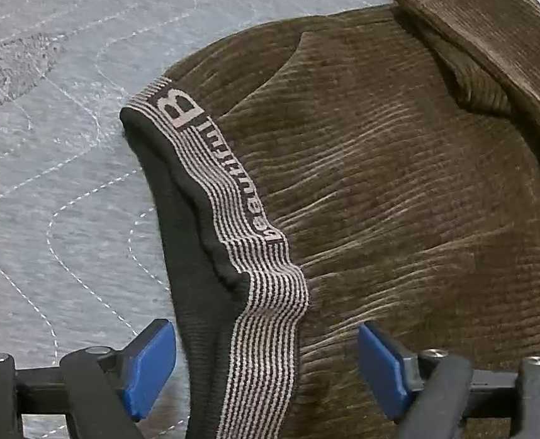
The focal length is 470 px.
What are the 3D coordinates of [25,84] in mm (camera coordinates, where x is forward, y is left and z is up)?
(348, 208, 116)

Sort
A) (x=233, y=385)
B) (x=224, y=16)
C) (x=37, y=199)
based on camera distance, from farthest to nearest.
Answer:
1. (x=224, y=16)
2. (x=37, y=199)
3. (x=233, y=385)

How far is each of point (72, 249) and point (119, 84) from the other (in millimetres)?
148

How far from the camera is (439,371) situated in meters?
0.09

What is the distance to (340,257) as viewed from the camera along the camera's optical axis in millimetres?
285

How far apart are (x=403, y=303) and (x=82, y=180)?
0.773 feet

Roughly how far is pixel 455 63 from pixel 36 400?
42.3cm

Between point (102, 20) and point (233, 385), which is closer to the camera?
point (233, 385)

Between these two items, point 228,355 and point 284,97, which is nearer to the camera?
point 228,355

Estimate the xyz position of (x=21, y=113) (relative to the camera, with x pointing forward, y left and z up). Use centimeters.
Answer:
(33.5, 20.2, 8.7)

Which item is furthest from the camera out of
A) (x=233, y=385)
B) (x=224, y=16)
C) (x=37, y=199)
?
(x=224, y=16)

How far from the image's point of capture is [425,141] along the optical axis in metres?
0.36

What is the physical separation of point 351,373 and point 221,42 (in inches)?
10.20

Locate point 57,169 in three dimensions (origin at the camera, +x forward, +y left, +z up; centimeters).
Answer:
(32.0, 15.7, 3.7)

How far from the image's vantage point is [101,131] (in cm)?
33.9

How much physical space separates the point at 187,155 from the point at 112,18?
19.6cm

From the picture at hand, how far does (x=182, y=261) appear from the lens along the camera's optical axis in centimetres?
28.9

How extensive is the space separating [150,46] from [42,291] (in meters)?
0.23

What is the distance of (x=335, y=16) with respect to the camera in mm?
415

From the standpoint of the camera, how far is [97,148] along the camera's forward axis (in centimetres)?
33.2

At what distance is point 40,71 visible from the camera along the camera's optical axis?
1.168ft

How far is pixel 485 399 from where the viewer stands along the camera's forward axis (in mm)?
88
